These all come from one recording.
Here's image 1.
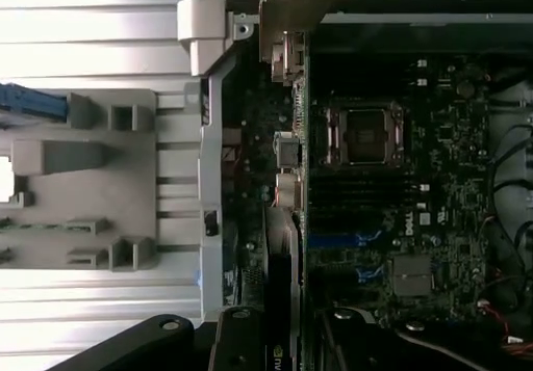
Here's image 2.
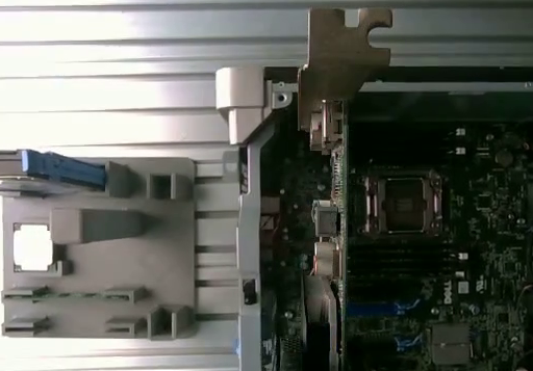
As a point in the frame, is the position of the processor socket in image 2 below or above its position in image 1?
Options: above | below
below
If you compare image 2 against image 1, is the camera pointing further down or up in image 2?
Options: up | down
up
